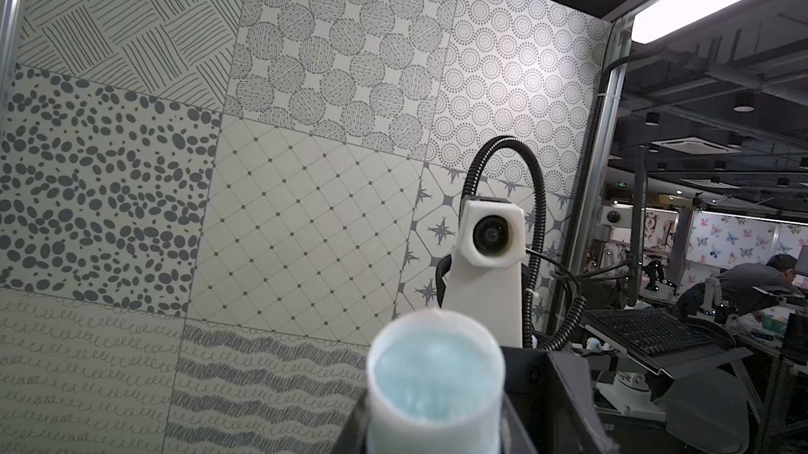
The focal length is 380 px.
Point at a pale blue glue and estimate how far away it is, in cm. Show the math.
Location: (433, 370)
Endpoints: (374, 370), (487, 381)
Apparent size = sqrt((487 - 374)^2 + (381 - 370)^2) = 114 px
Actual size: about 2.1 cm
Depth = focal length * actual size / apparent size = 380 * 2.1 / 114 = 7.0 cm
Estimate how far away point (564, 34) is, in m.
0.752
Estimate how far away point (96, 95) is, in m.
0.629
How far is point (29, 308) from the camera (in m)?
0.626
